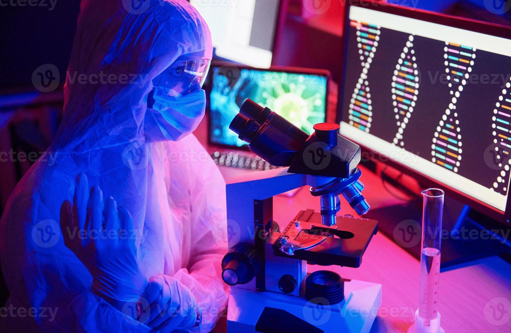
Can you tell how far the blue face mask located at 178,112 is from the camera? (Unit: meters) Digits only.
1.209

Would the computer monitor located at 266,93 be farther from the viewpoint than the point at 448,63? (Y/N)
Y

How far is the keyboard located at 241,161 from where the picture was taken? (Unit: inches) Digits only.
67.0

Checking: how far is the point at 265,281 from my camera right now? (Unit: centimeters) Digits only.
119.2

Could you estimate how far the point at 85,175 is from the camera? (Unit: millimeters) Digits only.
1147

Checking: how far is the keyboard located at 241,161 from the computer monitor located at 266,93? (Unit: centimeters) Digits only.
18.2

